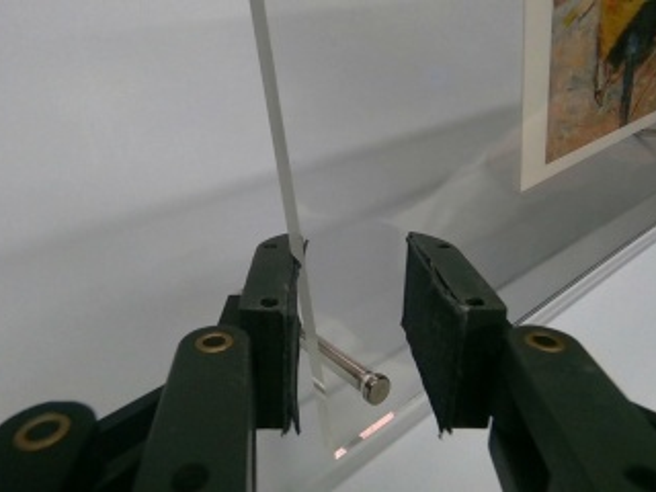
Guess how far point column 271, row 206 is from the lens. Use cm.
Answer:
19.2 centimetres
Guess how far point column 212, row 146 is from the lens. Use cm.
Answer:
20.4 centimetres
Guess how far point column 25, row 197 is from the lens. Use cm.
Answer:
16.2 centimetres
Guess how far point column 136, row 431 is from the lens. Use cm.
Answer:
6.4 centimetres
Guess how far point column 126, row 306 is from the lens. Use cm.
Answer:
14.8 centimetres
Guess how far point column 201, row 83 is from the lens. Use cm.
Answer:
22.8 centimetres
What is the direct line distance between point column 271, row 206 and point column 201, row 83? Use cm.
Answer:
8.7 centimetres
